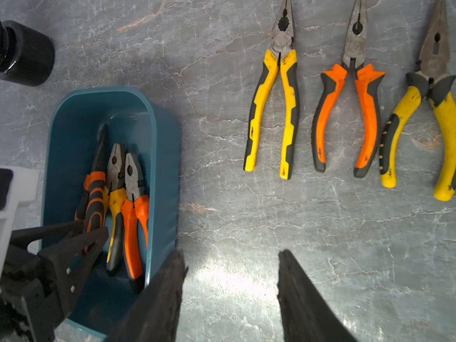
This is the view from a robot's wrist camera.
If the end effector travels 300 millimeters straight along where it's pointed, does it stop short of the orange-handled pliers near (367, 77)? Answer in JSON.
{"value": false}

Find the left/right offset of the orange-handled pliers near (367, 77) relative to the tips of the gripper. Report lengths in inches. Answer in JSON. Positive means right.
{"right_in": 4.9}

